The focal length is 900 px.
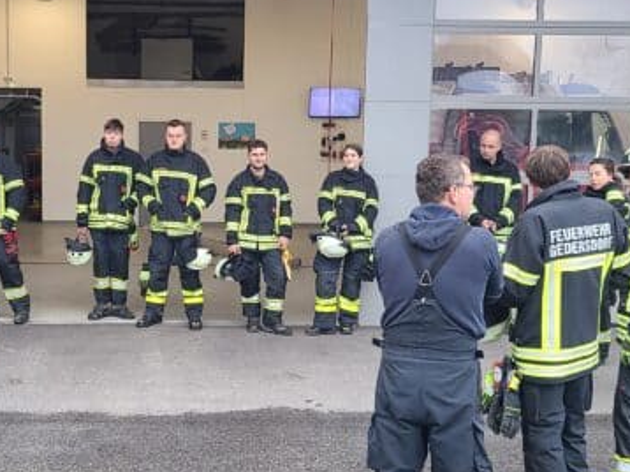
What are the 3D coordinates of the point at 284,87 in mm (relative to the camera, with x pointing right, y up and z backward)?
(-666, 3050, -18882)

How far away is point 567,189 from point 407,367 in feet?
4.25

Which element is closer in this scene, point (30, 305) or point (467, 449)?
point (467, 449)

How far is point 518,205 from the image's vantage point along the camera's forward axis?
8.97 metres

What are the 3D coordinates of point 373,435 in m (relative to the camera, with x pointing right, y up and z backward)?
(0.24, -0.83, -3.77)

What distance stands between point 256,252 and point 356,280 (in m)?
1.09

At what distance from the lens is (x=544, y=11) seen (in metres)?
9.83

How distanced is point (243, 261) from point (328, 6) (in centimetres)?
1100

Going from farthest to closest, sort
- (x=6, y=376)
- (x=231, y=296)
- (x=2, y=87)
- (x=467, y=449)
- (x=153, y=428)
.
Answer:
(x=2, y=87)
(x=231, y=296)
(x=6, y=376)
(x=153, y=428)
(x=467, y=449)

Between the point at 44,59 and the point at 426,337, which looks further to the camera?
the point at 44,59

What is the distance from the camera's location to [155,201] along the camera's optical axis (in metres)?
9.08

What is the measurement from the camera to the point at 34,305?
10.0 metres

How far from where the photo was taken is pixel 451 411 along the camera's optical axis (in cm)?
362

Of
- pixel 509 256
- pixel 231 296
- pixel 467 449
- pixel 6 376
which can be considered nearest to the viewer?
pixel 467 449

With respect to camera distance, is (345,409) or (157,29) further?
(157,29)

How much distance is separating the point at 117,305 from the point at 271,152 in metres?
9.57

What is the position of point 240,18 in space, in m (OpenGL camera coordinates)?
(-1.55, 4.42, -18.61)

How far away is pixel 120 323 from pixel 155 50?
10.3 meters

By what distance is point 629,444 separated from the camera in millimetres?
4854

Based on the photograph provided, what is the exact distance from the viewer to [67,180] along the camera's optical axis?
18276 millimetres

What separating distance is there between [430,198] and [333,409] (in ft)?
10.4

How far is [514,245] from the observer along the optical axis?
4.32 meters

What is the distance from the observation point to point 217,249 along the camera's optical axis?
14.9 meters
